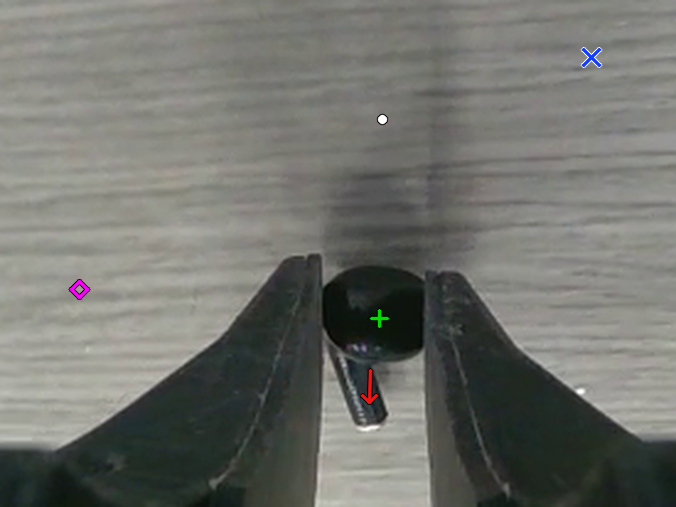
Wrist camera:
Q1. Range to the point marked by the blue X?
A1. Approx. 13.5 centimeters

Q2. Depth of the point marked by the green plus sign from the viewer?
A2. Approx. 14.8 centimeters

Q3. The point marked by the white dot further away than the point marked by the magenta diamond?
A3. No

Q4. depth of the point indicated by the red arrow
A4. Approx. 15.7 centimeters

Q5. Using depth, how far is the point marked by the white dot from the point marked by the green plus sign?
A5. Approx. 3.0 centimeters

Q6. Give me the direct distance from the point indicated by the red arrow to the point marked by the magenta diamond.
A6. Approx. 5.4 centimeters

